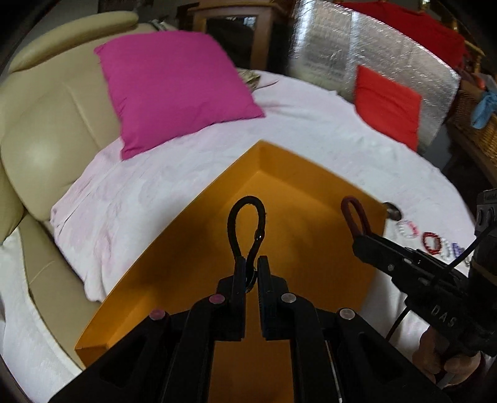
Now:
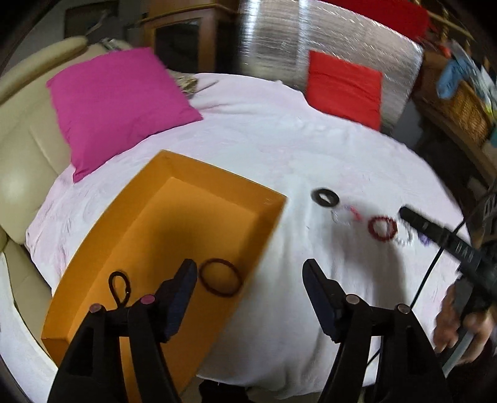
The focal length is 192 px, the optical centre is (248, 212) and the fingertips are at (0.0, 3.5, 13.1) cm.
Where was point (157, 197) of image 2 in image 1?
[242, 191]
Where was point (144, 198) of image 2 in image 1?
[232, 190]
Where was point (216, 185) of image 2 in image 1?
[317, 184]
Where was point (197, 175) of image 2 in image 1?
[298, 171]
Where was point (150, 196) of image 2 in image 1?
[237, 189]
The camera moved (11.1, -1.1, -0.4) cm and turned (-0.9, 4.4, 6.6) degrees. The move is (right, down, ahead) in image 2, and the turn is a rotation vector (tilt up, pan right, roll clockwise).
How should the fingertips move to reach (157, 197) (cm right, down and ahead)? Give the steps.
In image 1: (242, 191)
Lens distortion: too large to triangulate
Depth by eye ≈ 27.1 cm
Right of the camera ≈ -13.9 cm
Down from the camera ≈ -2.4 cm
Offset = (right, down, depth) - fingertips = (-13.9, -2.4, 27.1) - (0.0, 3.5, 13.1) = (-13.9, -5.9, 14.0) cm
Would the fingertips close on that exact spot? no
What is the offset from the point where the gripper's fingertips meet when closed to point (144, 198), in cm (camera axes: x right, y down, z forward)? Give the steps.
In image 1: (232, 190)
Lens distortion: too large to triangulate
Depth by eye ≈ 25.0 cm
Right of the camera ≈ -15.2 cm
Down from the camera ≈ -2.2 cm
Offset = (right, down, depth) - fingertips = (-15.2, -2.2, 25.0) - (0.0, 3.5, 13.1) = (-15.2, -5.7, 11.9) cm
Would the fingertips close on that exact spot? no
